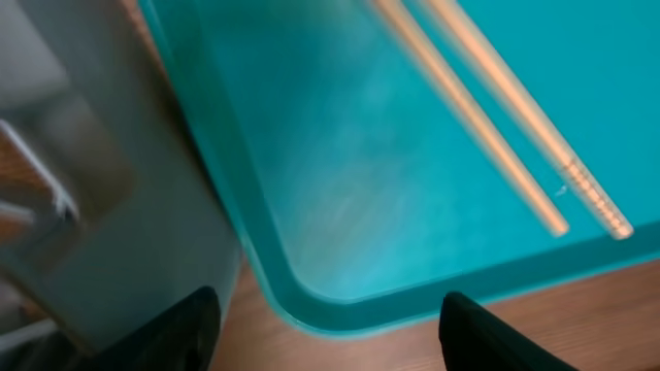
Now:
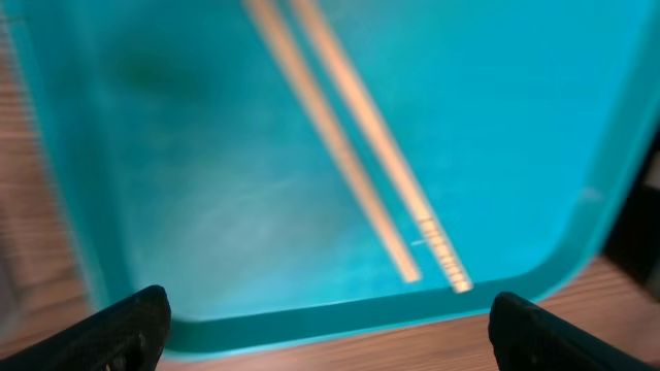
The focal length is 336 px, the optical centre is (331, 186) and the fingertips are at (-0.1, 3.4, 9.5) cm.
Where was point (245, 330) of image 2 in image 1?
[392, 304]
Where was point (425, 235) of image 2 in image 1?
[571, 182]
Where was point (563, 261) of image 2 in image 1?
out of view
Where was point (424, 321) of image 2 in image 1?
[583, 274]
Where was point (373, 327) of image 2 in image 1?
[526, 287]
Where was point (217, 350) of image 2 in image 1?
[369, 326]
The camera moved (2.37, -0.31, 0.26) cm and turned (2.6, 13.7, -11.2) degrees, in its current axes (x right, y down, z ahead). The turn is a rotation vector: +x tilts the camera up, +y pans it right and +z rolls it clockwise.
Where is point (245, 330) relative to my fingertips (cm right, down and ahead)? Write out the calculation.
Same point in image 1: (392, 304)
Lens distortion: small
Without the rotation = (392, 304) rotated by (-2.6, -13.7, 11.2) degrees = (286, 322)
Parallax in x = 286 - 245 = 41 px
Pixels from centre = 286 - 331 = -45 px
Depth = (focal length * move right - pixels from centre * move ahead) / parallax = (336 * 2.37 - (-45) * 0.26) / 41 = (796.32 - (-11.7)) / 41 = 808.02 / 41 = 19.7 cm
Right of the camera = (x - centre x) * depth / focal length = (245 - 331) * 19.7 / 336 = -5.0 cm
Down from the camera = (y - centre y) * depth / focal length = (330 - 186) * 19.7 / 336 = 8.4 cm
Offset = (right, down, depth) - fingertips = (-5.0, 8.4, 19.7) - (-0.1, 3.4, 9.5) = (-4.9, 5.0, 10.2) cm
Between the fingers? no
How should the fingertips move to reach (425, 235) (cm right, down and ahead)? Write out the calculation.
Same point in image 1: (571, 182)
Lens distortion: small
Without the rotation = (571, 182) rotated by (-2.6, -13.7, 11.2) degrees = (462, 231)
Parallax in x = 462 - 425 = 37 px
Pixels from centre = 462 - 331 = 131 px
Depth = (focal length * move right - pixels from centre * move ahead) / parallax = (336 * 2.37 - 131 * 0.26) / 37 = (796.32 - 34.06) / 37 = 762.26 / 37 = 20.6 cm
Right of the camera = (x - centre x) * depth / focal length = (425 - 331) * 20.6 / 336 = 5.8 cm
Down from the camera = (y - centre y) * depth / focal length = (235 - 186) * 20.6 / 336 = 3.0 cm
Offset = (right, down, depth) - fingertips = (5.8, 3.0, 20.6) - (-0.1, 3.4, 9.5) = (5.9, -0.4, 11.1) cm
Between the fingers? no
